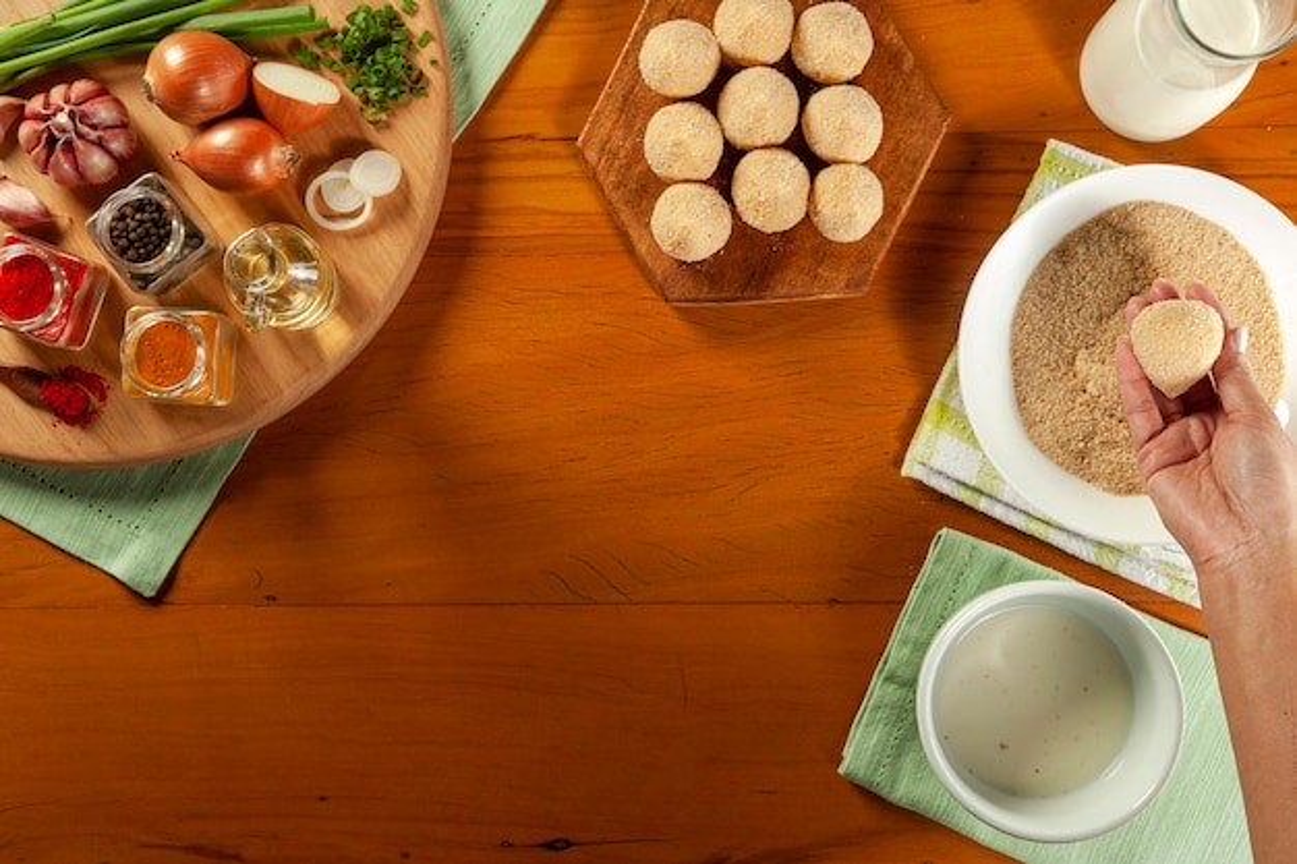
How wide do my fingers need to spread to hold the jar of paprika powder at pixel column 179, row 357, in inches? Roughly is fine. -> 2 inches
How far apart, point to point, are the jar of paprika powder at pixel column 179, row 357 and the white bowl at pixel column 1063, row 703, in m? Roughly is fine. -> 0.55 meters
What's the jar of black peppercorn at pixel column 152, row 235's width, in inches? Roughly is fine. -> 2 inches
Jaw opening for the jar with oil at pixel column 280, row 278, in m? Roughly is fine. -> 0.07 meters
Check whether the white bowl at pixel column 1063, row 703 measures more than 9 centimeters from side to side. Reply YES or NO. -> YES
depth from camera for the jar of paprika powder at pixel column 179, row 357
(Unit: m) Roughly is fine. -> 0.96 meters
